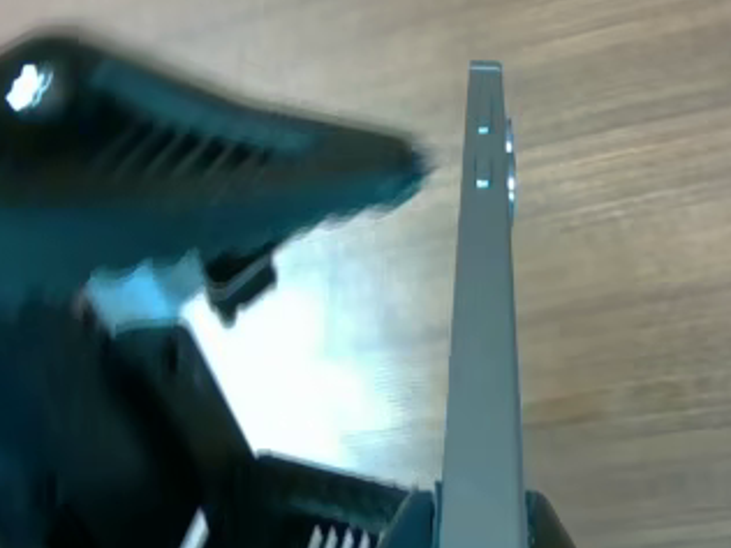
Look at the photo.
Q: What's the depth to the spot at (424, 336)?
A: 42.1 cm.
Q: Does the spot at (639, 470) lie beyond 20 cm of the camera?
A: Yes.
Q: Say the depth of the spot at (271, 77).
A: 50.2 cm.
Q: The spot at (232, 139) to the spot at (308, 287), how far?
A: 32.7 cm.
